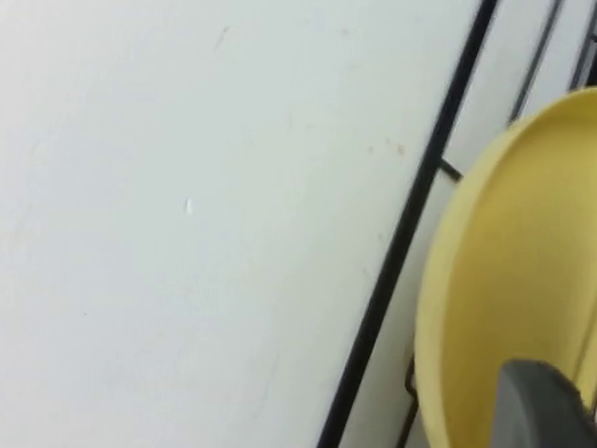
Measured from the camera, the yellow plate located at (523, 278) is 36.4 centimetres away.
When the spot at (128, 236) and the spot at (379, 84) are compared by distance to the camera, the closer is the spot at (128, 236).
As far as I can tell, the spot at (160, 24) is 31.1 centimetres from the camera.
From the spot at (1, 227) to the yellow plate located at (523, 278) it is 22.2 centimetres.
